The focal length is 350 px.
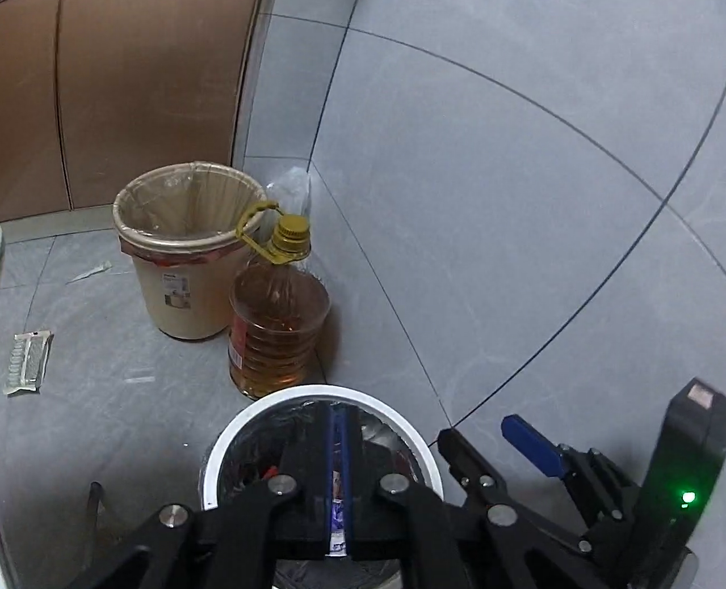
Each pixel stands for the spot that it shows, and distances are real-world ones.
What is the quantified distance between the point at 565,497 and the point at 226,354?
24.65 inches

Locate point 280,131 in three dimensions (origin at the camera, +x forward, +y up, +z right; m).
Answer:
(0.631, 0.330, -0.158)

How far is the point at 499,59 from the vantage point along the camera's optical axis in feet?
0.823

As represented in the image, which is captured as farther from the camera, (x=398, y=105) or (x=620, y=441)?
(x=398, y=105)

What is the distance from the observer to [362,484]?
8.0 centimetres

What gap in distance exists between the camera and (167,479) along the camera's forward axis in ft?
1.471

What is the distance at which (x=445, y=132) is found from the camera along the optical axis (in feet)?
1.097

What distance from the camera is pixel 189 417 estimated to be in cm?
53.9

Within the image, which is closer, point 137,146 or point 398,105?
point 398,105

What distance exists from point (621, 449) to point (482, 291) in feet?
0.612

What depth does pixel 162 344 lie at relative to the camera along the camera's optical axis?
0.618m

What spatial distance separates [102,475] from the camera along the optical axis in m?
0.402

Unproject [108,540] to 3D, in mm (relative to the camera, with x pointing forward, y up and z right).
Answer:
(329, -379, -394)

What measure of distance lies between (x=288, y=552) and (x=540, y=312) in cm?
25.1

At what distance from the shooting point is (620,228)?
0.185m

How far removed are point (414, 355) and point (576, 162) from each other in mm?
283

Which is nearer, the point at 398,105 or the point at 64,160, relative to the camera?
the point at 398,105

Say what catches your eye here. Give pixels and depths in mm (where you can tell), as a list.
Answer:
- flat wrapper (26, 362)
- bin (239, 441): 321 mm
- liner (188, 249): 456 mm
